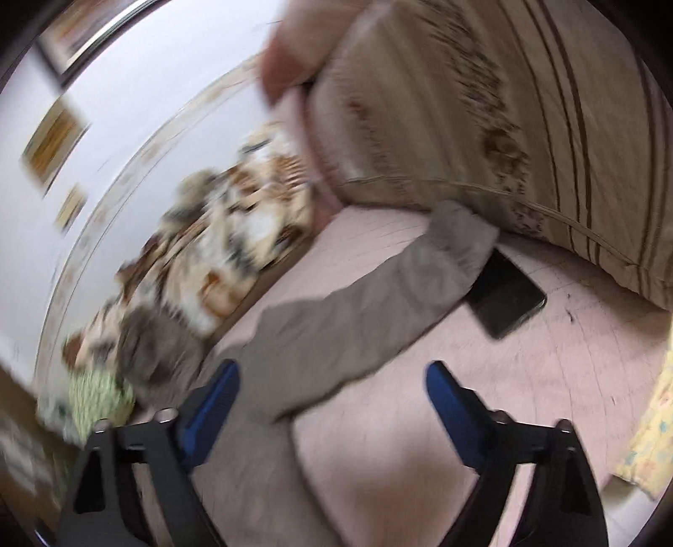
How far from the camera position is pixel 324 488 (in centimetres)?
22.3

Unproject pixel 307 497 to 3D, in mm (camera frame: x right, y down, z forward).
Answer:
(-25, 218, 207)

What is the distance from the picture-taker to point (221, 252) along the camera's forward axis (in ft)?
1.946

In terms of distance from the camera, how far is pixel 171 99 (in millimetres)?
597

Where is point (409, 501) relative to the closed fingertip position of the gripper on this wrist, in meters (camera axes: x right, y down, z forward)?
(0.069, 0.155, 0.039)

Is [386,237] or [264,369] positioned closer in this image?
[264,369]

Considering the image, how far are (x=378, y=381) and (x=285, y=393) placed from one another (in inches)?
4.55

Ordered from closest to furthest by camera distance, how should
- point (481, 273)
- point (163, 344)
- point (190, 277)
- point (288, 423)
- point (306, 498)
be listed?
point (306, 498)
point (481, 273)
point (288, 423)
point (163, 344)
point (190, 277)

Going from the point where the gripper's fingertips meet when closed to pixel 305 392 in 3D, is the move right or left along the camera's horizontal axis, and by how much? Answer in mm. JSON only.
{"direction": "left", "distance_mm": 32}

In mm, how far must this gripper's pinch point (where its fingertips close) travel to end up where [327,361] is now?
190

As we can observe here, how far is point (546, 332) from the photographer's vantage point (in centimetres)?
18.4

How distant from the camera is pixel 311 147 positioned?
1.980ft

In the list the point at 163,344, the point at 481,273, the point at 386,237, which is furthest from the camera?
the point at 163,344

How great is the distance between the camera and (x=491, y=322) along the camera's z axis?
0.233 meters

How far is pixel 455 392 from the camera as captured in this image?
0.083 metres

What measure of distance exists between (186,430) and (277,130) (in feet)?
2.415

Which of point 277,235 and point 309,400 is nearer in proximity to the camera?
point 309,400

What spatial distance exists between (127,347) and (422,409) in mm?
681

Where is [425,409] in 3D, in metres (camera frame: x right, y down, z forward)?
(0.094, 0.119, 0.227)

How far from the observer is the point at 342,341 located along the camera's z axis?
327mm

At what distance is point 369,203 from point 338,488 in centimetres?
57.2

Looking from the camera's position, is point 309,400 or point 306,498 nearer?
point 306,498

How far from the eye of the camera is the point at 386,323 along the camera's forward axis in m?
0.312

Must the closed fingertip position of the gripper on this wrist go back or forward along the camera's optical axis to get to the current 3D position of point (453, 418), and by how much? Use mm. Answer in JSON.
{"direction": "back", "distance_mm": 49}

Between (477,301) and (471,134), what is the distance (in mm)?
189

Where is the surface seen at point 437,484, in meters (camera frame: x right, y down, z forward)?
(0.094, 0.171, 0.166)

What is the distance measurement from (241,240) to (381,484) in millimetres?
573
